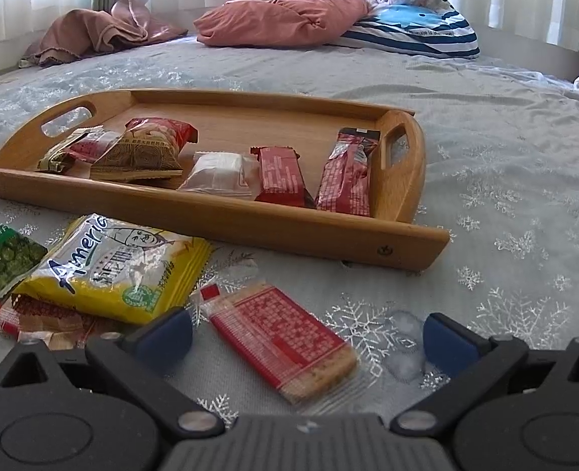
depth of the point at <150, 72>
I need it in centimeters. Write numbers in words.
sixty-five centimetres
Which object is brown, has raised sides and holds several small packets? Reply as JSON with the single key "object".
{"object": "wooden tray"}
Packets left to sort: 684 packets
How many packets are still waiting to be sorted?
684 packets
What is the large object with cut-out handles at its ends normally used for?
It is used for carrying and serving items such as food or drinks.
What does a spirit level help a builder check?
It shows whether a surface is perfectly horizontal or vertical.
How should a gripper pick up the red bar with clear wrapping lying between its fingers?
Grip its sides gently, without crushing it.
